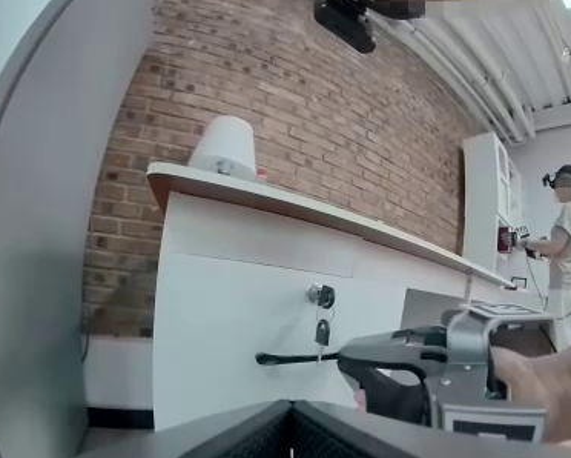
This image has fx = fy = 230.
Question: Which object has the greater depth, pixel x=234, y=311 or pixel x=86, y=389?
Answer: pixel x=86, y=389

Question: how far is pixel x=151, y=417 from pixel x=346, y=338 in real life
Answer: 80.2 cm

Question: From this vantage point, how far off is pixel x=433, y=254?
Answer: 45.5 cm

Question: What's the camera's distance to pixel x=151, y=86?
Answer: 79.9 cm

